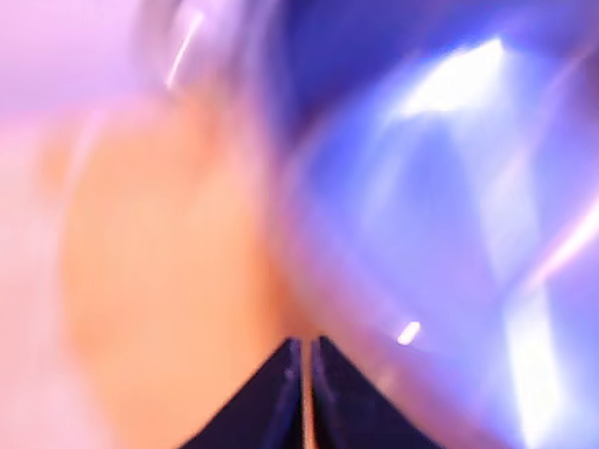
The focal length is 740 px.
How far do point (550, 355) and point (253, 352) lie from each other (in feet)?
0.377

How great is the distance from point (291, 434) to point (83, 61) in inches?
11.06

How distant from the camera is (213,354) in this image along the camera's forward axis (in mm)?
278

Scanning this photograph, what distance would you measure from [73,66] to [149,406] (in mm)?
170

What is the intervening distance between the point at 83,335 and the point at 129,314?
0.060 ft

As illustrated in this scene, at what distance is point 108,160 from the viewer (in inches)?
12.33

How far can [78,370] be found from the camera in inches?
10.61

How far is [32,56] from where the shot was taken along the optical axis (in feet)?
1.136

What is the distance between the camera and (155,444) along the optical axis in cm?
26.0

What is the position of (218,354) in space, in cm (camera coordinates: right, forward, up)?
(-3.0, 27.8, -4.8)

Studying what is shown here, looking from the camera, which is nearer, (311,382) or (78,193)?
(311,382)

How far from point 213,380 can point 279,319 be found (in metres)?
0.034

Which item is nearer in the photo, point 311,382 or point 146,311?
point 311,382

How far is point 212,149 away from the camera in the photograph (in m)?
0.322

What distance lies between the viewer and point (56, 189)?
30.5cm

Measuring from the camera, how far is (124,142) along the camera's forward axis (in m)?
0.319

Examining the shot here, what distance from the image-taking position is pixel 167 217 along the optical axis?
30.3 cm

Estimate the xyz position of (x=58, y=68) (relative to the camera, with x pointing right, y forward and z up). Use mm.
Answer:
(-113, 347, 73)

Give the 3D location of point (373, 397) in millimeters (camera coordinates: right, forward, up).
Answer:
(11, 107, -25)

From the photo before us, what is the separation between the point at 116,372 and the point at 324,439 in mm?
177
